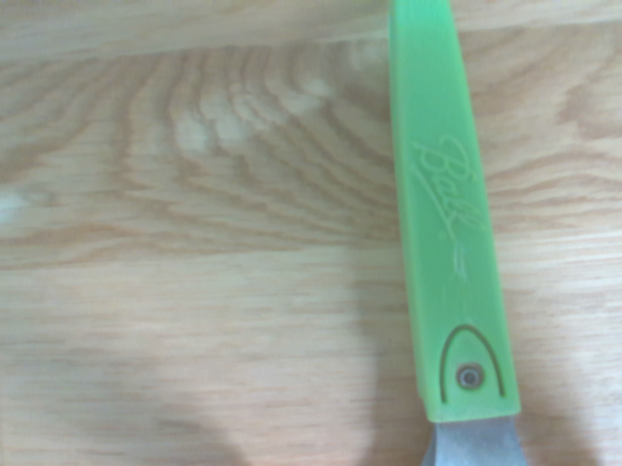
Distance of the spot at (155, 99) from the lens? Reply in plain English. About 143mm from the camera.
Estimate the camera's range to the spot at (409, 392). Reply in plain English. It's 143mm away.
From the camera, how far is the green sheath at (447, 223)? Reply in plain English. Depth: 123mm.
Compute the depth of the spot at (170, 435) in camera coordinates. Reply in plain English. That's 143mm.
Determine the distance from the spot at (317, 272) to the green sheath at (447, 223). Reply in plain English. Best guess: 36mm.
depth of the spot at (108, 142)
Reply in plain English. Estimated at 143mm.
